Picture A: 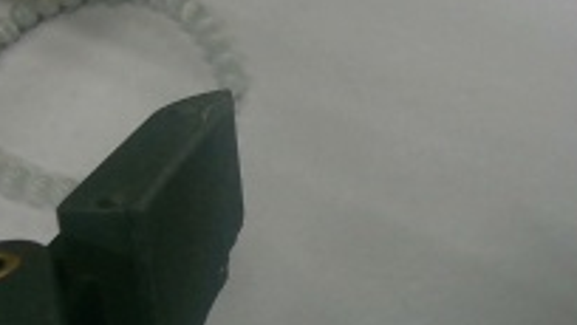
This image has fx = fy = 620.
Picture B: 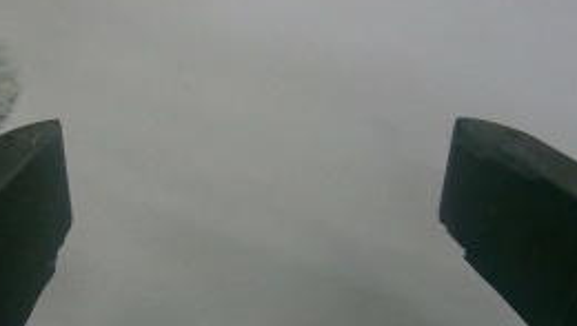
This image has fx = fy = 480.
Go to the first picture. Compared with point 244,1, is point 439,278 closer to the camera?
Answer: Yes.
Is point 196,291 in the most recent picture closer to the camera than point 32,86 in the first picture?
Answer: Yes.
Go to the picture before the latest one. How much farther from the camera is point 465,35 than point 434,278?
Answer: ~0.9 inches.
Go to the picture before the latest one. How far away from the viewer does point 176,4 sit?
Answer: ~6.0 inches.
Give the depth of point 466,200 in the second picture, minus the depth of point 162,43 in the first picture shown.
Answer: -2.4 inches.
